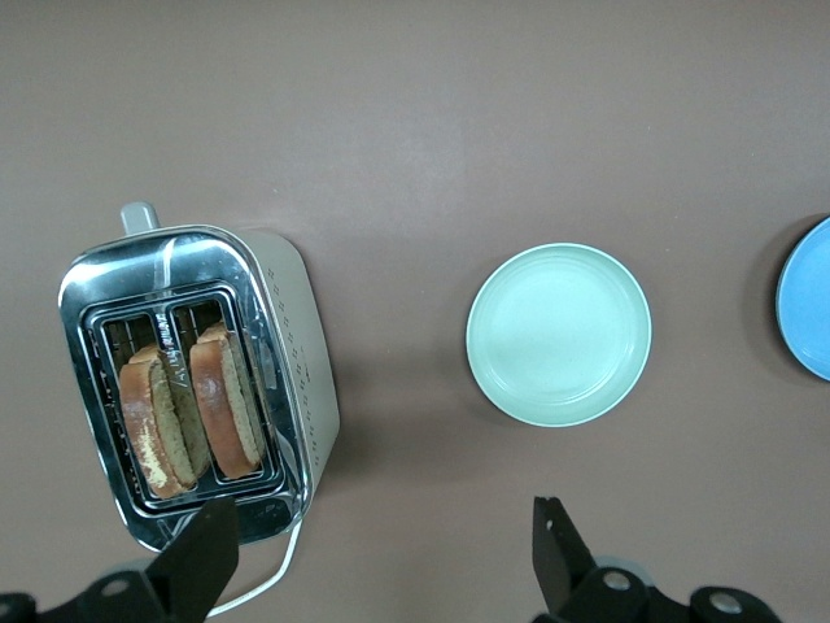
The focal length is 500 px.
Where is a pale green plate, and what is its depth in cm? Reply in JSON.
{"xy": [560, 321], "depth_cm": 54.7}
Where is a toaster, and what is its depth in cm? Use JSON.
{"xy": [153, 286], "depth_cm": 35.5}
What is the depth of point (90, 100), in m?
0.507
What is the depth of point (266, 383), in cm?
37.1
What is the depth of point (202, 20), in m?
0.499
